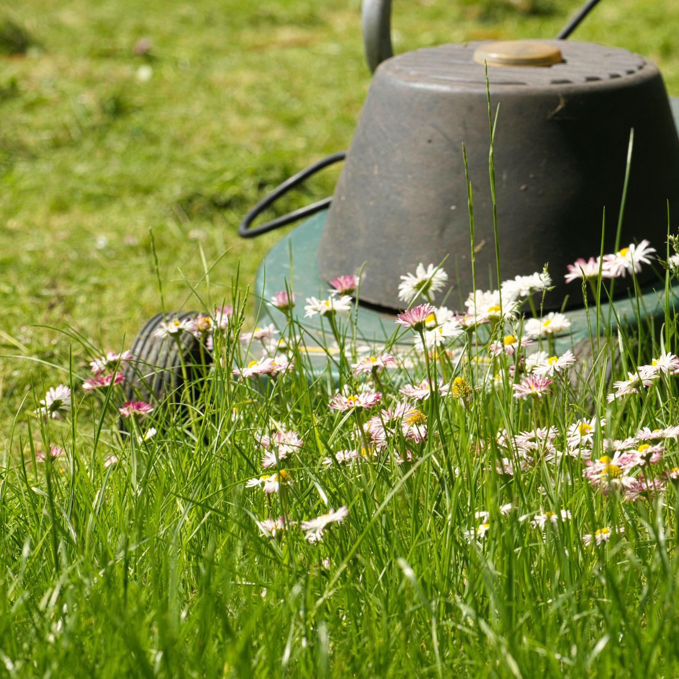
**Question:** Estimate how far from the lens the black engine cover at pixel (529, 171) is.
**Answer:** 117.6 cm

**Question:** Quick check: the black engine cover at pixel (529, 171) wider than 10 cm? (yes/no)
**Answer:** yes

